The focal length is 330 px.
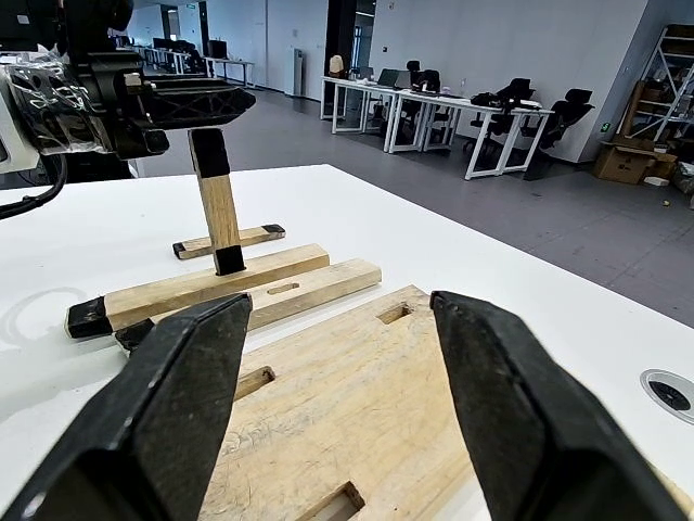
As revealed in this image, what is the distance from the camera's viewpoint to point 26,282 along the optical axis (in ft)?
1.026

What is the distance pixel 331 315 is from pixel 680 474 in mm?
267

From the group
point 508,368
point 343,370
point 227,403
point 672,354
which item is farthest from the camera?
point 672,354

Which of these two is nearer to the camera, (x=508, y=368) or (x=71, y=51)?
(x=508, y=368)

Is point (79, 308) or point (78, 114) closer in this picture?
point (78, 114)

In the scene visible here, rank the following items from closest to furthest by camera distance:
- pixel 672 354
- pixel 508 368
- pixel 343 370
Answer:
pixel 508 368
pixel 343 370
pixel 672 354

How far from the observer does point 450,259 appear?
1.390 ft

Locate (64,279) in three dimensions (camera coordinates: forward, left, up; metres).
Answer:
(0.324, 0.273, 0.003)

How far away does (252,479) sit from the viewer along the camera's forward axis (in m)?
0.160

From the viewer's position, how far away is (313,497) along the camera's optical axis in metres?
0.156

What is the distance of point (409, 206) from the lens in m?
0.575

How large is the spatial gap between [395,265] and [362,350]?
18.3 centimetres

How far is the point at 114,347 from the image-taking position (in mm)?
256

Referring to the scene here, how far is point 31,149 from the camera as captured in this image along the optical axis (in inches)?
7.48

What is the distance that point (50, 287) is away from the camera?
12.27 inches

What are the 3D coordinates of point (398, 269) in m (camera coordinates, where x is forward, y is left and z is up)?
(0.392, -0.067, 0.015)

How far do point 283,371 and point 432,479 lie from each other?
106 mm

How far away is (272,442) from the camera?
17.6 cm

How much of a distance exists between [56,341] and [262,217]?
291 mm

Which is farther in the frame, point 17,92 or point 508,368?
point 17,92

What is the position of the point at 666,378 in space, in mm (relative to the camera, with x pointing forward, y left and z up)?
(279, -277, -82)

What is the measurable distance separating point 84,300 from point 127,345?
4.29 inches

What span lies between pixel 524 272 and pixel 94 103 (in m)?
0.442
